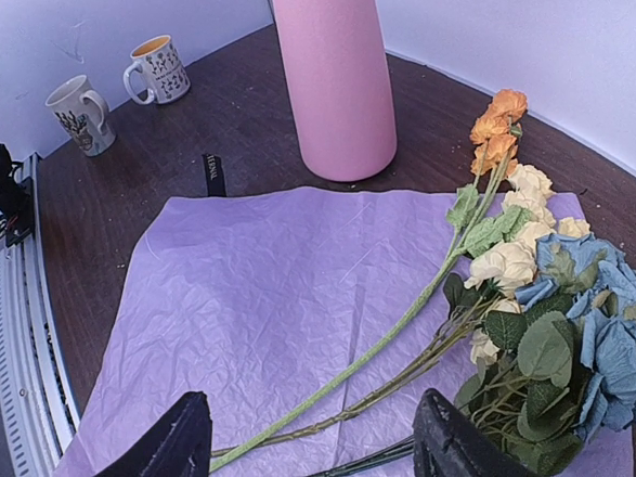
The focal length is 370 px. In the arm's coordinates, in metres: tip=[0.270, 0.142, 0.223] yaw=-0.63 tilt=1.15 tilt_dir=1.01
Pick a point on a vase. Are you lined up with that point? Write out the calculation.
Vase: pixel (326, 16)
Where the gripper would land if lowered straight down: (352, 458)
Gap right in the image ≈ 0.021 m (measured parallel to the ground, though from here the point appears left of the landing spot)
Gap up in the image ≈ 0.299 m
Image right, in the arm's axes = (cos(yaw), sin(yaw)) = (cos(-0.63), sin(-0.63)) = (0.808, -0.589)
Image up, in the arm's axes = (-sin(yaw), cos(yaw)) = (0.589, 0.808)
Move = gap right × image right + gap up × image up = 0.021 × (0.808, -0.589) + 0.299 × (0.589, 0.808) = (0.193, 0.229) m
Target = tip + move = (0.270, 0.142) + (0.193, 0.229) = (0.463, 0.371) m
Distance to move = √(0.193² + 0.229²) = 0.299 m
Lined up (within 0.02 m)? 0.299 ≥ 0.02, so no
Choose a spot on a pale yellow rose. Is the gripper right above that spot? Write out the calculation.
Pale yellow rose: pixel (570, 227)
Where the gripper would land if lowered straight down: (352, 458)
Gap right in the image ≈ 0.233 m
Gap up in the image ≈ 0.164 m
Image right, in the arm's axes = (cos(yaw), sin(yaw)) = (cos(-0.63), sin(-0.63)) = (0.808, -0.589)
Image up, in the arm's axes = (-sin(yaw), cos(yaw)) = (0.589, 0.808)
Move = gap right × image right + gap up × image up = 0.233 × (0.808, -0.589) + 0.164 × (0.589, 0.808) = (0.285, -0.005) m
Target = tip + move = (0.270, 0.142) + (0.285, -0.005) = (0.555, 0.137) m
Distance to move = √(0.285² + (-0.005)²) = 0.285 m
Lined up (within 0.02 m)? 0.285 ≥ 0.02, so no
